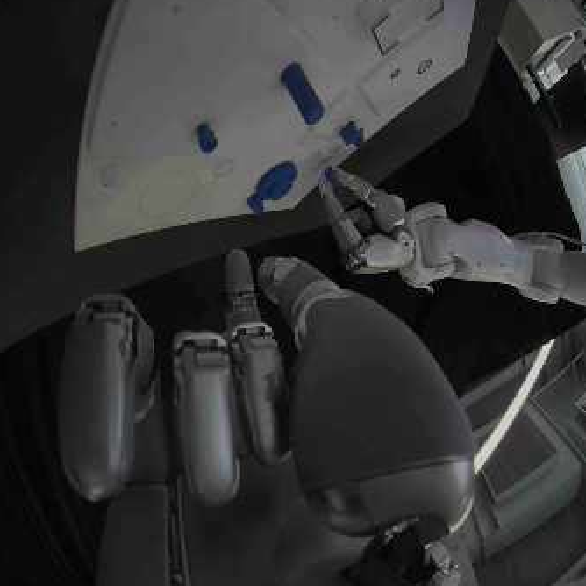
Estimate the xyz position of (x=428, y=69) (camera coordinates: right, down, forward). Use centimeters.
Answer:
(17.5, -23.8, 22.8)

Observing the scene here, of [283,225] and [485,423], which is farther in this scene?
[485,423]

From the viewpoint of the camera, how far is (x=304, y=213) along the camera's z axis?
56.3 centimetres

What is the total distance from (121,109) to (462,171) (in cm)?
148.9

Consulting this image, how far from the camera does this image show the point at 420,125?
16.89 inches

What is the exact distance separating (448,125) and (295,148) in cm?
55.1

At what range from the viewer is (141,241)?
0.246 meters

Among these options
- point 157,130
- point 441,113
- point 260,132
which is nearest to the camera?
point 157,130

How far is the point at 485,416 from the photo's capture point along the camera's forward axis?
1.968 m

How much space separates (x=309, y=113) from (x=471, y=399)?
10.060 ft

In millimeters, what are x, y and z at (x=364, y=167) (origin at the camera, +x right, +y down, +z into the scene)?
(165, -238, 513)

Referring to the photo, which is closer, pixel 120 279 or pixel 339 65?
pixel 339 65

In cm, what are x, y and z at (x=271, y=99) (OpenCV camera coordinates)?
(-1.8, -12.4, 16.5)

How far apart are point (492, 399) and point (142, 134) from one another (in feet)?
10.635

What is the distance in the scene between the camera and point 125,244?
0.230 metres

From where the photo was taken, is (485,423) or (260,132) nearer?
(260,132)

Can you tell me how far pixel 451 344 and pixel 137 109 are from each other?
1.564 m

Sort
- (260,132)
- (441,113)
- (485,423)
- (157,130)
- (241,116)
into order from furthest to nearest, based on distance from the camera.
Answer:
1. (485,423)
2. (441,113)
3. (260,132)
4. (241,116)
5. (157,130)

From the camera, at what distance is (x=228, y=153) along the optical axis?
199 mm

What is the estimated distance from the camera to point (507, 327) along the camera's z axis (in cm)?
112.0

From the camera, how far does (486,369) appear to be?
3.972 ft

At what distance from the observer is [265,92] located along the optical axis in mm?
154

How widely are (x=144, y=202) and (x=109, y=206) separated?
0.116ft
